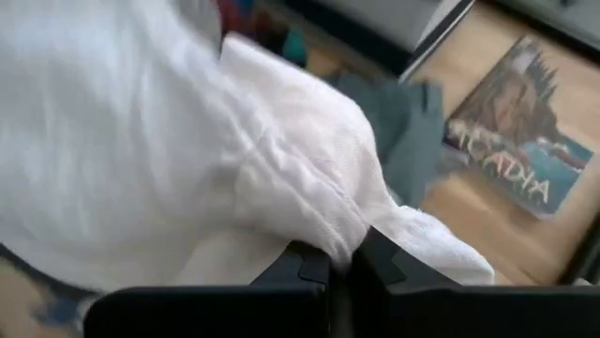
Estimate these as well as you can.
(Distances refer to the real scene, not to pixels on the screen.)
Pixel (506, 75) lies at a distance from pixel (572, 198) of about 17.2 cm.
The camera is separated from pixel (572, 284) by 30.5 cm.
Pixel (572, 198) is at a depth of 34.3 cm.
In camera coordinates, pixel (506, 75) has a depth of 40.0 cm.
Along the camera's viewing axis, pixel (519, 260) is 32.9 cm out.
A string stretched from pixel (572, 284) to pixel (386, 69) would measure 30.0 cm.
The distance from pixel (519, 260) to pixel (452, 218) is 8.2 cm.
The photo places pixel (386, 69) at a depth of 36.9 cm.
